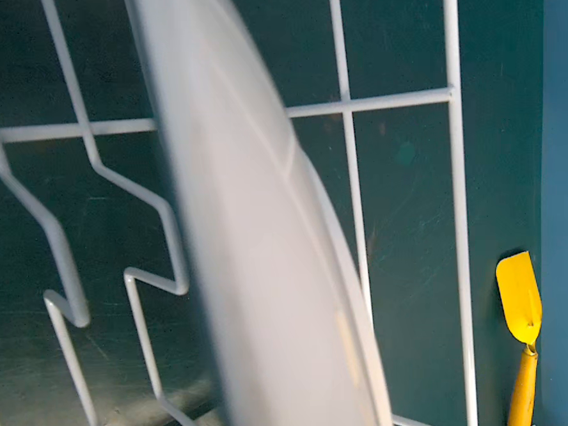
- pixel (517, 62) depth value (centimeters): 38.6
- range to pixel (509, 263) (centimeters): 39.8
- pixel (39, 349) depth value (centimeters): 18.8
